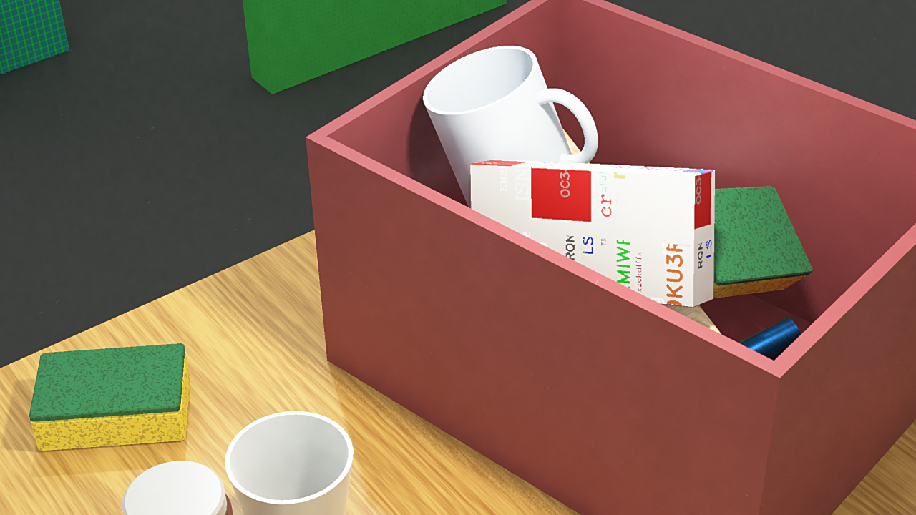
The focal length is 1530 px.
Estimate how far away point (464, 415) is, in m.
1.16
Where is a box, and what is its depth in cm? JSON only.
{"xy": [611, 220], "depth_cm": 105.6}
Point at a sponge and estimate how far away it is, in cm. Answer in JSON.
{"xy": [111, 397], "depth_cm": 116.8}
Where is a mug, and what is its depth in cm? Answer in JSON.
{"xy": [505, 119], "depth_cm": 112.2}
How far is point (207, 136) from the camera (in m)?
2.96
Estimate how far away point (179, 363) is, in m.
1.20
